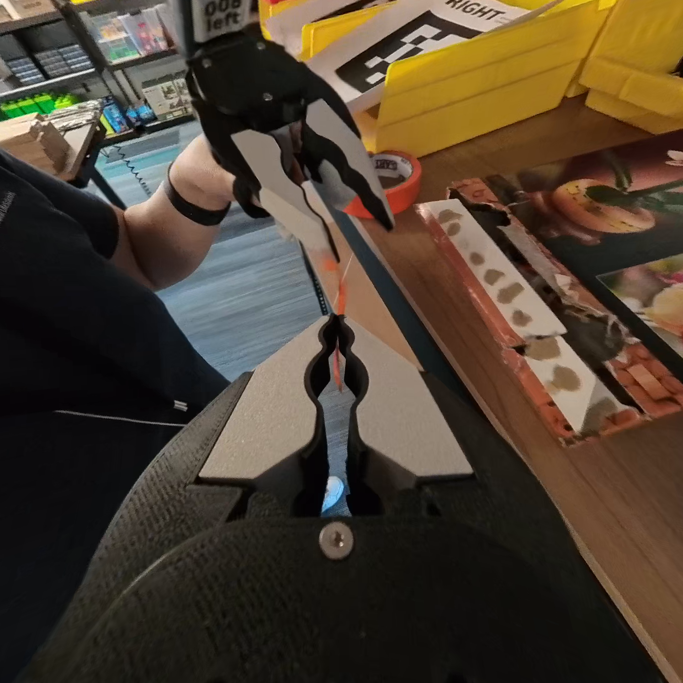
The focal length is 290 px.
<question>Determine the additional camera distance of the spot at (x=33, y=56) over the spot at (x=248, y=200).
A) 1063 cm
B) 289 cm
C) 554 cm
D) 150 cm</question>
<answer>B)</answer>
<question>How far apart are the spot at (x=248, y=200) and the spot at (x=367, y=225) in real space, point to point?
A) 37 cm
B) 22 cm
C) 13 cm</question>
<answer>C)</answer>
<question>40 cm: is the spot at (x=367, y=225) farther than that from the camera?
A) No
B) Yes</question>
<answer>A)</answer>
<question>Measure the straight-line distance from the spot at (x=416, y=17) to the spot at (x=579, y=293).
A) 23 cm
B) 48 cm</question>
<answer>B)</answer>
